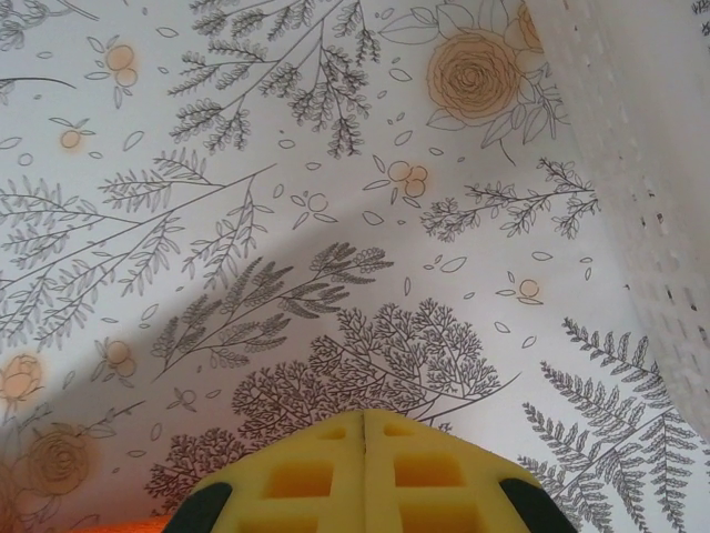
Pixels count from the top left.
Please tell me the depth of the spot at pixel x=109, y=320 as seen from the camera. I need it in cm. 18.5 cm
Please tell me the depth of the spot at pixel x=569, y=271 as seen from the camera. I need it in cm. 17.6 cm
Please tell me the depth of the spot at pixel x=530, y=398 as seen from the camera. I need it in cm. 17.3 cm
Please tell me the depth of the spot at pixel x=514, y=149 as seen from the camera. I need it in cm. 18.1 cm
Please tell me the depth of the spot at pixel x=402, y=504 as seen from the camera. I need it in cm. 6.0 cm
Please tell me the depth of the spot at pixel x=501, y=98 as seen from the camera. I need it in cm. 18.3 cm
